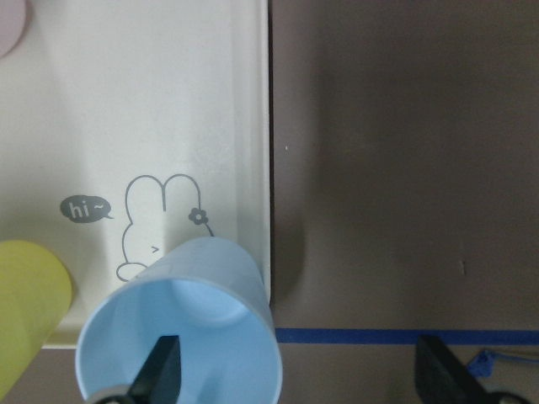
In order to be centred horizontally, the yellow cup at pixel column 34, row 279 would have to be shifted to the right.
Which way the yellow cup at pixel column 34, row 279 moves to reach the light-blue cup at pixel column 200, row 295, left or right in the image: right.
